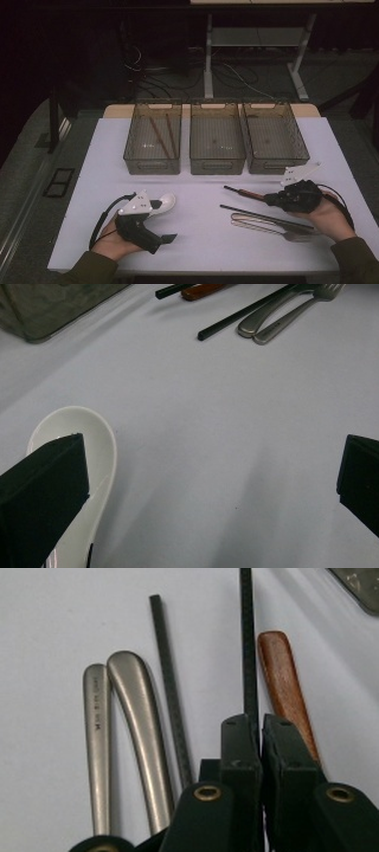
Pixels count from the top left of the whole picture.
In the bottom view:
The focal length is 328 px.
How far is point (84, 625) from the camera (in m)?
0.18
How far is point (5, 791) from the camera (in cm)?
14.0
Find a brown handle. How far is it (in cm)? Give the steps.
Pixel: (283, 682)
Opposite edges: (270, 702), (301, 694)
Apparent span = √((301 - 270)² + (702 - 694)²) = 32 px
True span ≈ 1.5 cm
Distance = focal length × true span / apparent span = 328 × 1.5 / 32 = 15.4 cm
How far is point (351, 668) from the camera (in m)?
0.16
